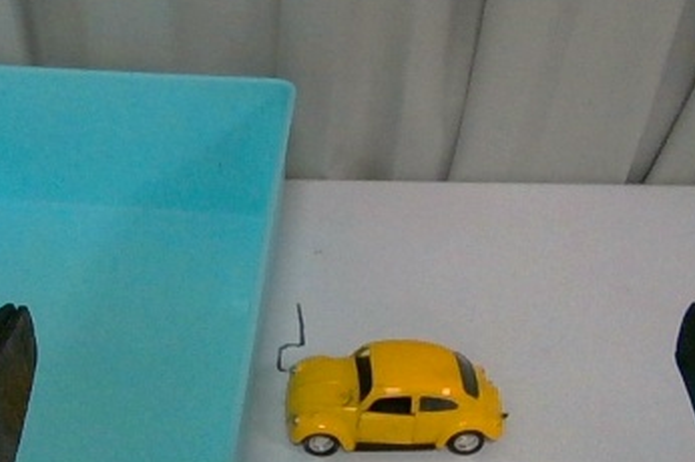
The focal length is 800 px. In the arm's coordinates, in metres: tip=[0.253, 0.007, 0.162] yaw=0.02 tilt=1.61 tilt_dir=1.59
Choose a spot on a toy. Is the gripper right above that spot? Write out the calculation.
Toy: pixel (394, 394)
Spot straight below the gripper: below the picture
Gap right in the picture ≈ 0.054 m
Gap up in the picture ≈ 0.194 m
Picture right, in the arm's axes = (cos(yaw), sin(yaw)) = (cos(0.02), sin(0.02)) = (1.000, 0.020)
Picture up, in the arm's axes = (-sin(yaw), cos(yaw)) = (-0.020, 1.000)
Move = gap right · picture right + gap up · picture up = 0.054 · (1.000, 0.020) + 0.194 · (-0.020, 1.000) = (0.050, 0.195) m
New position = tip + move = (0.253, 0.007) + (0.050, 0.195) = (0.303, 0.202) m
Distance to move = √(0.050² + 0.195²) = 0.201 m
Lined up (within 0.02 m)? 0.201 ≥ 0.02, so no
